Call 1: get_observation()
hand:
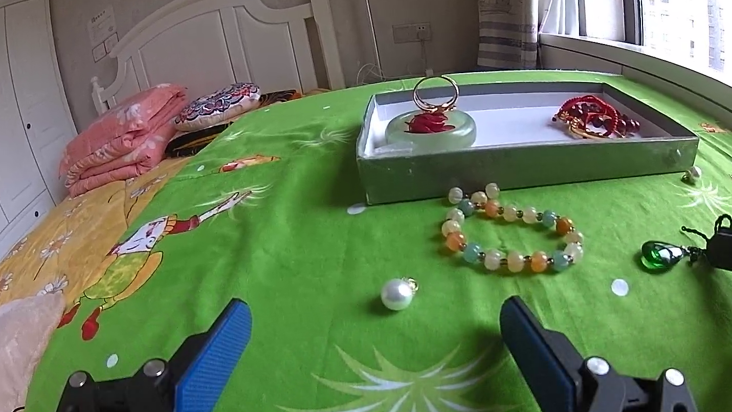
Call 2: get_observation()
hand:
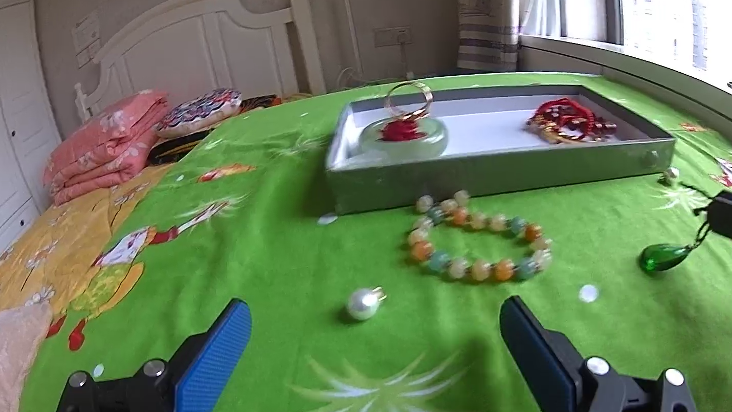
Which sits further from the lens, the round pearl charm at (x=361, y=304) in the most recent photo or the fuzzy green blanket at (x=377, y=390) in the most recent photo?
The round pearl charm
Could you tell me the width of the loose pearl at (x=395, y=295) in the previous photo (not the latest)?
1.4 centimeters
